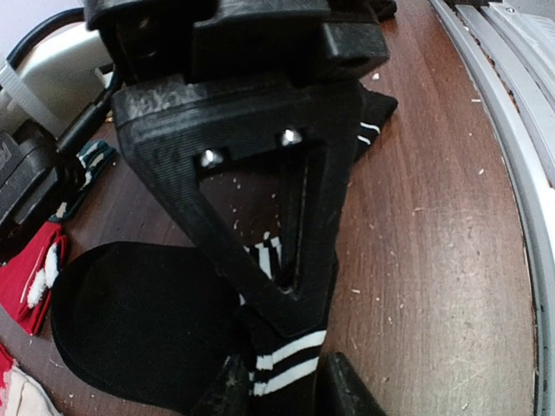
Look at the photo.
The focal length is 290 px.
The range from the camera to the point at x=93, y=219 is 7.3 inches.
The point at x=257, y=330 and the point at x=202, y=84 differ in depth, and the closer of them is the point at x=202, y=84.
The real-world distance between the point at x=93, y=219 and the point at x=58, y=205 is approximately 5.1 inches.
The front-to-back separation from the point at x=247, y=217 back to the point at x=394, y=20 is 3.0 inches.
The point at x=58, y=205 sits 2.9 inches from the camera.
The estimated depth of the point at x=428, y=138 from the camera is 5.4 inches.
